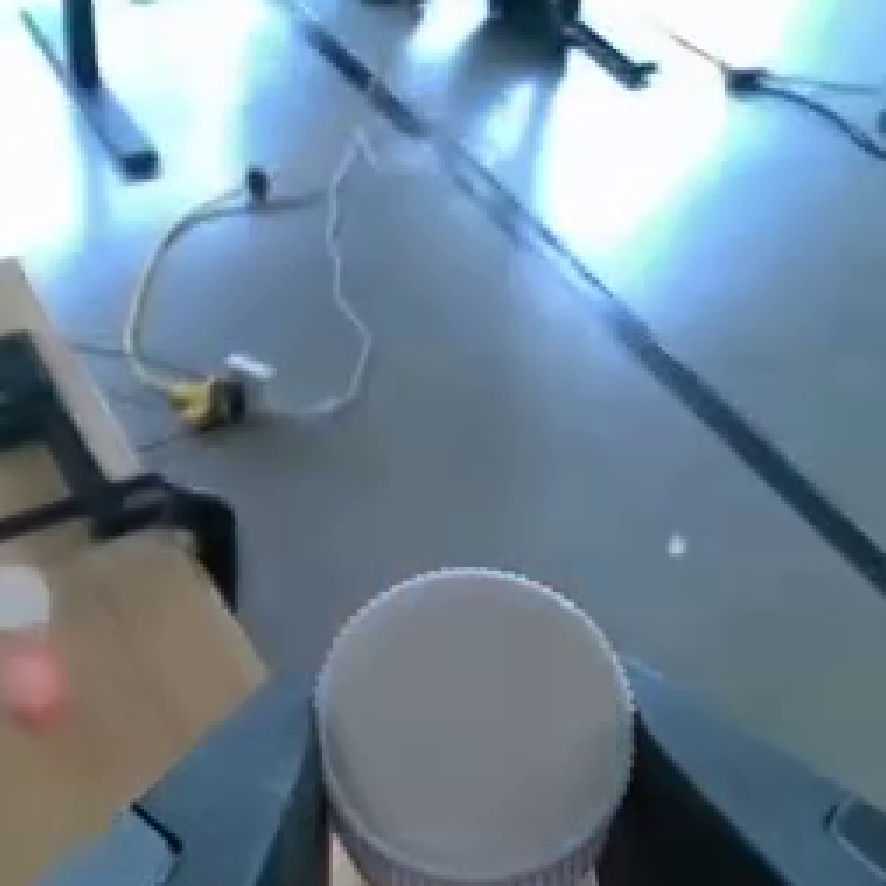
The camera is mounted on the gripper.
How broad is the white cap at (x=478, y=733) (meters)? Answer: About 0.027 m.
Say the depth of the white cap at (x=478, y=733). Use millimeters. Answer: Roughly 90 mm.
